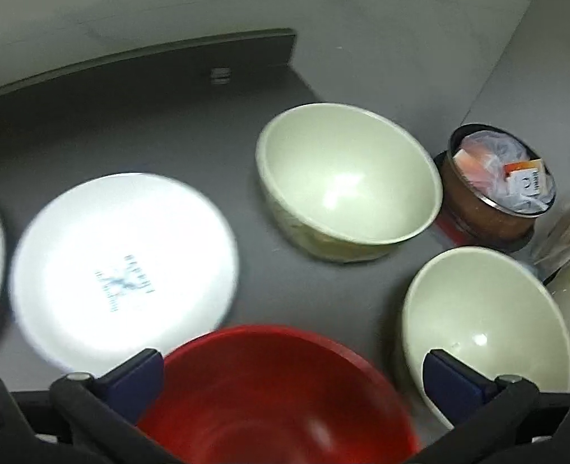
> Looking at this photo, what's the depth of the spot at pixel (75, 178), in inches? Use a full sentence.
Along the camera's viewing axis, the spot at pixel (75, 178) is 14.1 in out.
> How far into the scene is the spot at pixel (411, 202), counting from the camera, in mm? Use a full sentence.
The spot at pixel (411, 202) sits 348 mm from the camera.
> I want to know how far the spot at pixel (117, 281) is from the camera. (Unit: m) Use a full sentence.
From the lens, the spot at pixel (117, 281) is about 0.306 m away.
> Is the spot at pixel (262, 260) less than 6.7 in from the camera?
No.
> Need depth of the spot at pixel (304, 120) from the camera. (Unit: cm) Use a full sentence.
Along the camera's viewing axis, the spot at pixel (304, 120) is 35.8 cm out.
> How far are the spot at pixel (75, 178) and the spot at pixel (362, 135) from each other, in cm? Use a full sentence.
distance from the spot at pixel (75, 178) to the spot at pixel (362, 135) is roughly 26.9 cm
